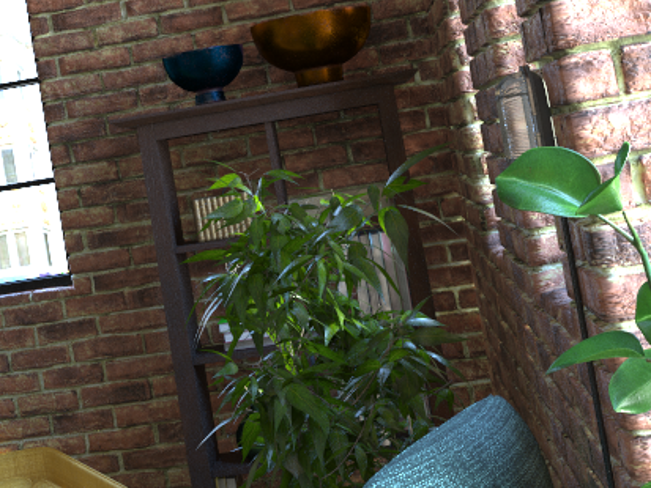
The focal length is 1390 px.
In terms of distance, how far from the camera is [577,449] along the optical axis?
2246mm

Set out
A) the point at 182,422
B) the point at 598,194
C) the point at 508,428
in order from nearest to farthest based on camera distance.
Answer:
the point at 598,194
the point at 508,428
the point at 182,422

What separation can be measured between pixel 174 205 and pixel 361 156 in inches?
22.2

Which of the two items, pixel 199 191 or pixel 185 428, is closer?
pixel 185 428

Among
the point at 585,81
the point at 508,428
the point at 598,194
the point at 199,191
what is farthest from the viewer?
the point at 199,191

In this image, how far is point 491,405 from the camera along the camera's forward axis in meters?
2.17

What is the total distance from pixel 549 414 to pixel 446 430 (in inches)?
24.6

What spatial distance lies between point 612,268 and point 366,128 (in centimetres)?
234

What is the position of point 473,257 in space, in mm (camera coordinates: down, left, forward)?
(31, -387, 3847)

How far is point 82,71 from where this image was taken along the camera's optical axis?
159 inches

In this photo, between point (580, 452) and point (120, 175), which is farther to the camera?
point (120, 175)

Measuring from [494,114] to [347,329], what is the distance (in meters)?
0.82

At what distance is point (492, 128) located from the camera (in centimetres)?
266

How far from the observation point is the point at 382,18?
13.1ft

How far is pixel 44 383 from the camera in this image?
4108 mm

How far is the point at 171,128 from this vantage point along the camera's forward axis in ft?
12.1

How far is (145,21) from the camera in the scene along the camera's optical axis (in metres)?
4.02

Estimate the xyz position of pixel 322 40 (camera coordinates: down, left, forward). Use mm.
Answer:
(-532, 7, 3649)

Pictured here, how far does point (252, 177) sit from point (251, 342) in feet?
1.71

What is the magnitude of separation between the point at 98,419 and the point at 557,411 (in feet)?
6.50

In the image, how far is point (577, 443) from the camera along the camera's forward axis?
87.8 inches

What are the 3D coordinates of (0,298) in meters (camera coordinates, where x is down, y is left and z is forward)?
(0.17, 0.96, 4.10)

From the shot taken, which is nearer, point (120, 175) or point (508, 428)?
point (508, 428)
